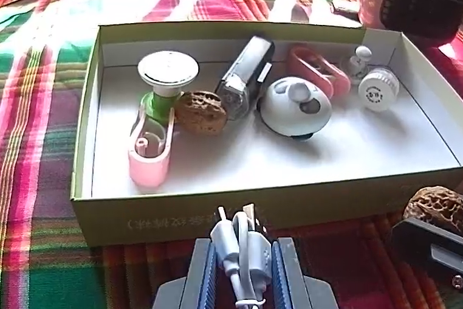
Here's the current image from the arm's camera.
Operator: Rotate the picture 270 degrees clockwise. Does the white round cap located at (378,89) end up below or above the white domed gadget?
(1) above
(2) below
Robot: (1)
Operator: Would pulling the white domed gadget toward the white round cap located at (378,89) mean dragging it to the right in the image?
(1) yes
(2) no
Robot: (1)
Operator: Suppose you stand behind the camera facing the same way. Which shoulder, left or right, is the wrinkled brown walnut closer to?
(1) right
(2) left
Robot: (1)
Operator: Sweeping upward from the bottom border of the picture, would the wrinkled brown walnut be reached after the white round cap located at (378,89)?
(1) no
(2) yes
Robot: (1)
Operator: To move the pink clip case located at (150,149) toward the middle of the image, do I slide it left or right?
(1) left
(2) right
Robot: (2)
